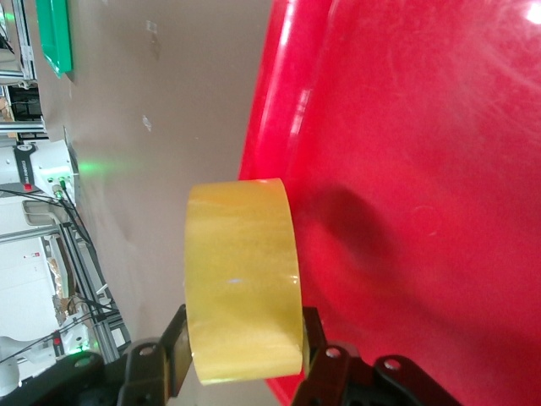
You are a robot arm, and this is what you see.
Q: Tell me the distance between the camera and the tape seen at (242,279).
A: About 5.1 inches.
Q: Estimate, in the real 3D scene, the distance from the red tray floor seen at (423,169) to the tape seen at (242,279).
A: About 4.5 inches.
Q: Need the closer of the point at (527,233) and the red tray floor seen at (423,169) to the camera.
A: The point at (527,233).
